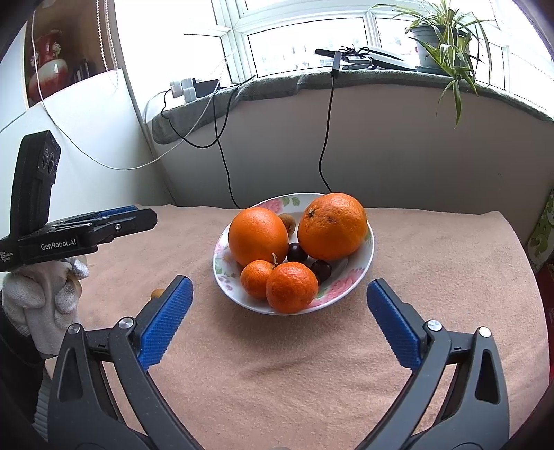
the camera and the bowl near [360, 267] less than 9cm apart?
No.
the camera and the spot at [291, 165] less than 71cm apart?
Yes.
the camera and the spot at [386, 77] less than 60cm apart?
Yes.
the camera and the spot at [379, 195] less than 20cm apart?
No.
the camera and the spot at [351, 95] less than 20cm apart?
No.
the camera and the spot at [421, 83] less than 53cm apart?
Yes.
